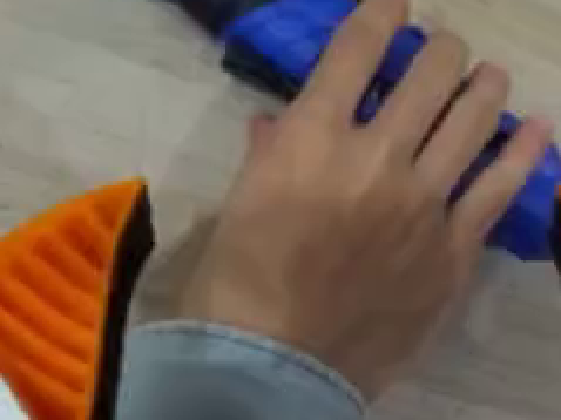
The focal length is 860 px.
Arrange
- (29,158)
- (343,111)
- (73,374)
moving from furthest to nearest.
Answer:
(29,158)
(343,111)
(73,374)

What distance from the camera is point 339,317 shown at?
0.806 ft

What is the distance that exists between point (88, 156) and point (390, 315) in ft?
0.37

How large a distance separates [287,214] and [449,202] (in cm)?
5.3

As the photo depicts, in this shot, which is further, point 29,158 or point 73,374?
point 29,158

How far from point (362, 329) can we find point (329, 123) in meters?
0.06

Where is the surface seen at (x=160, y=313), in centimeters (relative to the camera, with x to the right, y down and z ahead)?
(-4.2, 3.6, 30.6)

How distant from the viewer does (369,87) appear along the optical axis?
269mm

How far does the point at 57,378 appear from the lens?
0.14 metres

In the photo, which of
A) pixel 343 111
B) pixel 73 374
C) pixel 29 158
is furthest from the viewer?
pixel 29 158

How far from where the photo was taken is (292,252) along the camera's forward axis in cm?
24.0

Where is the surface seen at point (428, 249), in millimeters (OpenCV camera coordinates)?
(44, 12, 254)

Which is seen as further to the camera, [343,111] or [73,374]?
[343,111]

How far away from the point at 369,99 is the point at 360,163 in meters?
0.03

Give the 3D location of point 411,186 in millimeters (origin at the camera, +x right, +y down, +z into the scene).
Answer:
(38, -7, 248)

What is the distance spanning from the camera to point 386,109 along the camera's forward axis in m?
0.25

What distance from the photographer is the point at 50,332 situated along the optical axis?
0.15 metres

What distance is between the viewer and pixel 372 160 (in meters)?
0.24

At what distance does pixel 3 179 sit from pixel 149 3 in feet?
0.25

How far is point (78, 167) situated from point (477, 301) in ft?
0.48

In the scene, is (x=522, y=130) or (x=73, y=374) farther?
(x=522, y=130)

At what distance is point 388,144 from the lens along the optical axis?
9.67 inches

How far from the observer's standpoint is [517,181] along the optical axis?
261 mm
